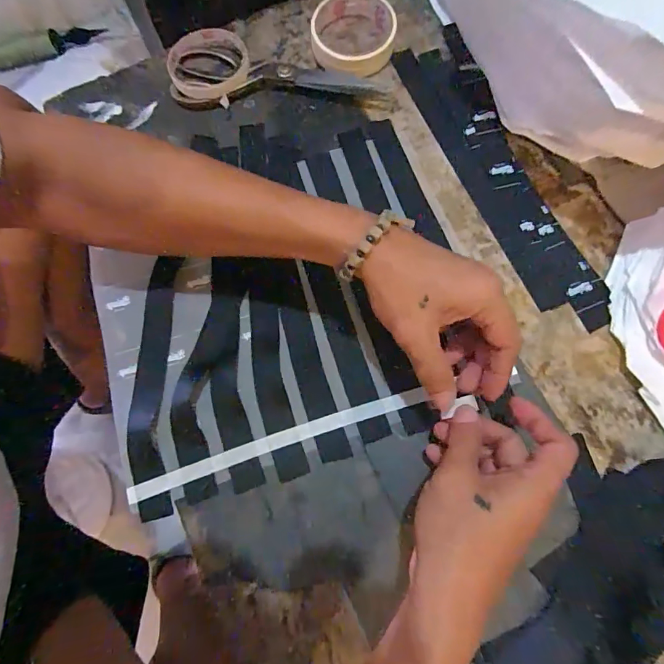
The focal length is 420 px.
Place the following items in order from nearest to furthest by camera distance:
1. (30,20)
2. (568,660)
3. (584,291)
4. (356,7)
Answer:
(568,660) < (584,291) < (356,7) < (30,20)

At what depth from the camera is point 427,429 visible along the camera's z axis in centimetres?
35.1

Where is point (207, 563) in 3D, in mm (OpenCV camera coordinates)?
(-94, 173, 319)

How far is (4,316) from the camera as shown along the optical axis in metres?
0.42

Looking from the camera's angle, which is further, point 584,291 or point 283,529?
point 584,291

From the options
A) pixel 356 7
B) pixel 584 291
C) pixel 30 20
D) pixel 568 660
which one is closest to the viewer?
pixel 568 660

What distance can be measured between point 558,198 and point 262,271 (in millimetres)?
294

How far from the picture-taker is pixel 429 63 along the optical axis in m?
0.45

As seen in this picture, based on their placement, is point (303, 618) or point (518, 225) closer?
point (303, 618)

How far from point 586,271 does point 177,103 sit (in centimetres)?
43.2

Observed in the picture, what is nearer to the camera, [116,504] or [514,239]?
[514,239]

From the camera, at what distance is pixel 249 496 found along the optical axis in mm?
333

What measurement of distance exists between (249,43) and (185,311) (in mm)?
304

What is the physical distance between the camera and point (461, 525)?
0.24 metres

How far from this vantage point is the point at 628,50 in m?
0.28

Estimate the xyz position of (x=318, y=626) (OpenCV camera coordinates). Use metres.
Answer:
(-0.011, 0.212, 0.311)

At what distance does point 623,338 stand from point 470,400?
157 millimetres

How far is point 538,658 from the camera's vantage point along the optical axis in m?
0.31

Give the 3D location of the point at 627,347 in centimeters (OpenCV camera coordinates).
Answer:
(24.6, 1.2, 35.9)

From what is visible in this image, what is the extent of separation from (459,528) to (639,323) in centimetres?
24.4

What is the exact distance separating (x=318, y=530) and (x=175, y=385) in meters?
0.16

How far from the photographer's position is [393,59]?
1.478ft

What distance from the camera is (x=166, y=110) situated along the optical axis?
42.9cm
